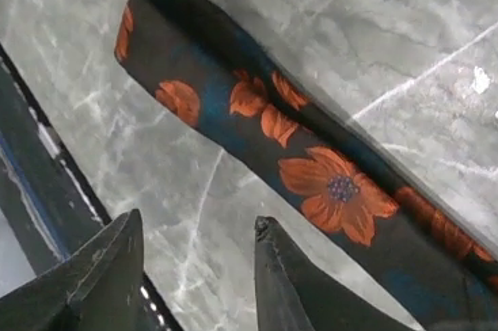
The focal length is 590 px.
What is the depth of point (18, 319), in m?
0.08
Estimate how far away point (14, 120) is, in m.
0.45
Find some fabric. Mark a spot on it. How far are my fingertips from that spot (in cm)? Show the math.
Where the fingertips would meet: pixel (196, 226), depth ≈ 14.9 cm
Fabric: pixel (190, 56), depth ≈ 22.8 cm
Ahead = object depth − fingertip depth = 22.8 − 14.9 = 7.9 cm
Right of the fingertips ≈ -0.5 cm
Down from the fingertips ≈ -5.6 cm
Straight-line distance = √(ahead² + right² + down²) = √(7.9² + (-0.5)² + (-5.6)²) = 9.7 cm
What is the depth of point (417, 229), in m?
0.19
